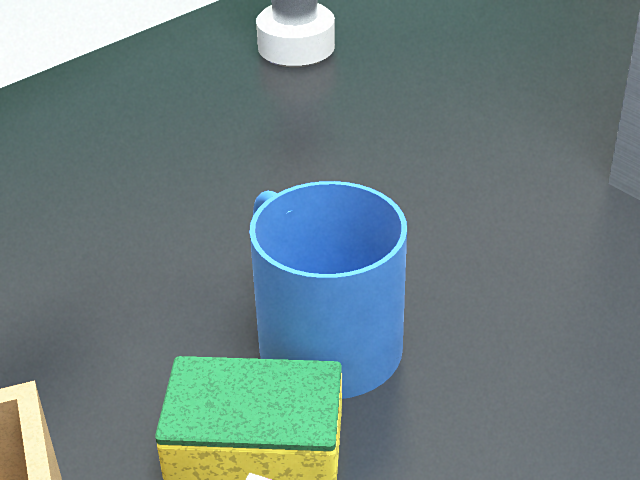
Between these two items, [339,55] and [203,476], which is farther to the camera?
[339,55]

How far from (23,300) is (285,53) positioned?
1.126 ft

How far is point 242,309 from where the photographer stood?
671mm

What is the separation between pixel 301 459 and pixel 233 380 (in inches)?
2.38

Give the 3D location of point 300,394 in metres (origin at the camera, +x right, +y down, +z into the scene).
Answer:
(-0.011, 0.083, 0.562)

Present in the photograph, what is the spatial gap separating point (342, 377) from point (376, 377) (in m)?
0.023

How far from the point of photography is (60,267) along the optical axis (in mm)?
708

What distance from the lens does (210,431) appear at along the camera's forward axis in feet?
1.780

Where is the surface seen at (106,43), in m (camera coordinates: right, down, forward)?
(-0.493, -0.453, 2.400)

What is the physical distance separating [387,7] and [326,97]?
0.581ft

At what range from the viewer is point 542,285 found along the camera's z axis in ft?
2.239

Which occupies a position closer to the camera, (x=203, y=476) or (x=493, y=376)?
(x=203, y=476)

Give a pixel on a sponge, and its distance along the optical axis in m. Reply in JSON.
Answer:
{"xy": [250, 419], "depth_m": 0.549}

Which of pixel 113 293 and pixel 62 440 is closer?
pixel 62 440

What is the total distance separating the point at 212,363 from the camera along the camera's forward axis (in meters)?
0.582

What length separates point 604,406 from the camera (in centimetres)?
59.9

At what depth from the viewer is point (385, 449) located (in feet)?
1.895

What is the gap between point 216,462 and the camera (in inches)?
21.60
